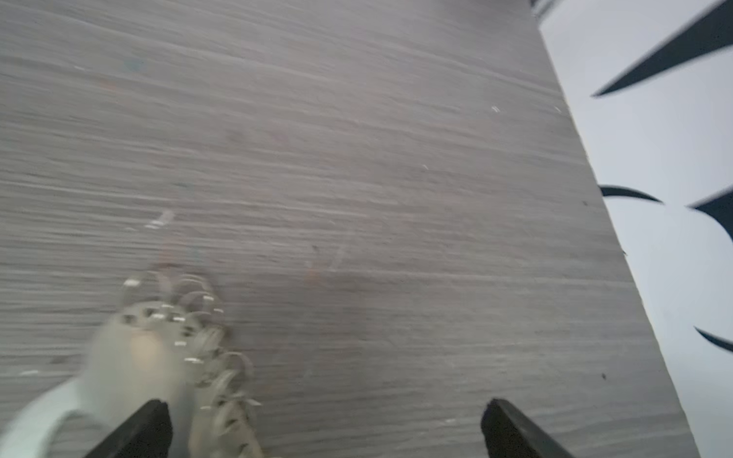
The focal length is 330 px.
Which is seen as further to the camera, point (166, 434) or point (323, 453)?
point (323, 453)

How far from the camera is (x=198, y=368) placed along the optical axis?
13.4 centimetres

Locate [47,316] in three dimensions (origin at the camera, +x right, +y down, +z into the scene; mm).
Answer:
(-129, 33, 118)

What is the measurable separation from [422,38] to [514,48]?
0.370ft

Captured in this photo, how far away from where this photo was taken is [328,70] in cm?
23.1

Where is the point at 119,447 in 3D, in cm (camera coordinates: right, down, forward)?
(-5.3, 4.4, 6.4)

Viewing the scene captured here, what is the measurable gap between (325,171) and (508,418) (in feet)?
0.49

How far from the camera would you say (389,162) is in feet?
0.73

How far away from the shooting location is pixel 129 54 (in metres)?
0.17

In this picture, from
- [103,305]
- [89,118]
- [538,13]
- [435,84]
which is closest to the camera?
[103,305]

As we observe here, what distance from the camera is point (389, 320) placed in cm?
17.9

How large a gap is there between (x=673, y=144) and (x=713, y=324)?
145mm

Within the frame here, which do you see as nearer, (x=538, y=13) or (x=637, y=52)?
(x=637, y=52)

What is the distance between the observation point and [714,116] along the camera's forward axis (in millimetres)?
304

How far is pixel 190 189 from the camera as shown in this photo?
16.0 cm

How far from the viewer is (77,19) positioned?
0.17 m

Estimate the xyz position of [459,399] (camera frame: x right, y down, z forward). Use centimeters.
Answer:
(4.7, 8.4, 18.0)

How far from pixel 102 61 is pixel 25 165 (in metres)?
0.07

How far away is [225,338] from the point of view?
0.468 ft

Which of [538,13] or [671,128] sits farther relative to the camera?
[538,13]

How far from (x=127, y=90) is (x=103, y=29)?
43 millimetres

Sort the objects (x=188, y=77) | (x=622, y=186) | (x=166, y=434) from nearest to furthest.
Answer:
(x=166, y=434), (x=188, y=77), (x=622, y=186)

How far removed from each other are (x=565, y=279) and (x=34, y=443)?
0.975ft
